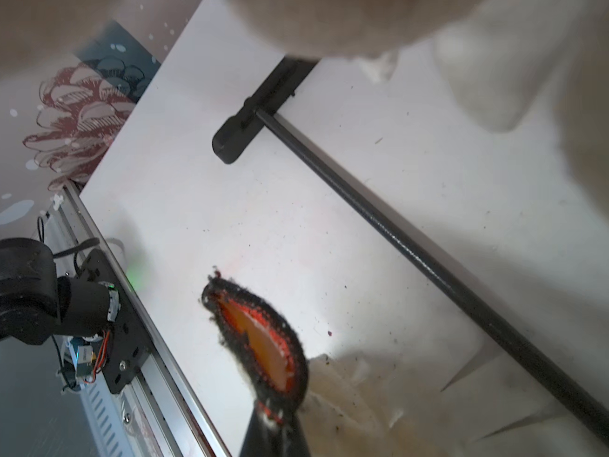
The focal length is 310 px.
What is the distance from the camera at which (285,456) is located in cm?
7.0

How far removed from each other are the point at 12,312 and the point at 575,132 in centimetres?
46.9

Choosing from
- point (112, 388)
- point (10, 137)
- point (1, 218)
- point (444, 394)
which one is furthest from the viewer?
point (1, 218)

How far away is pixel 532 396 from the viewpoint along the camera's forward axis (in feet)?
0.643

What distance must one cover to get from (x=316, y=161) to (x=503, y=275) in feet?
0.548

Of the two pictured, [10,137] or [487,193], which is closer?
[487,193]

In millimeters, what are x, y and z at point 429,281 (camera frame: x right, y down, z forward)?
(90, 37, 242)

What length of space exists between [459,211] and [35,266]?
385 millimetres

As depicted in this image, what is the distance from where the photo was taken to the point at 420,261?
0.778 feet

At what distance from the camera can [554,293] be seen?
0.211m

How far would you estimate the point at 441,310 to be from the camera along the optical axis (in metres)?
0.232

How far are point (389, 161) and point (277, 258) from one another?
13.0 cm

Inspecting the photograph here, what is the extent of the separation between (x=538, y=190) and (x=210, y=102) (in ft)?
1.235

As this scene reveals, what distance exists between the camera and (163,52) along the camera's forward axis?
58.6cm

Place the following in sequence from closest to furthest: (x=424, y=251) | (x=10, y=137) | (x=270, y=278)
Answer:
(x=424, y=251)
(x=270, y=278)
(x=10, y=137)

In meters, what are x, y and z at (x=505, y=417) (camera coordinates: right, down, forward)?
(0.118, 0.105, 0.197)

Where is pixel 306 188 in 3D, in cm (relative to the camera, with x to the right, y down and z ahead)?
(0.1, -3.7, 31.5)

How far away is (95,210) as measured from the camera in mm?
484

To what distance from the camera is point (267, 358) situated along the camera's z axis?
9.4cm

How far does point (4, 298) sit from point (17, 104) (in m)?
0.377

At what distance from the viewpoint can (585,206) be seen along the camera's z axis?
21.9cm

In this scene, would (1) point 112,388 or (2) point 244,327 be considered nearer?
(2) point 244,327

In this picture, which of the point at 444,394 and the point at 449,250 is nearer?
the point at 444,394
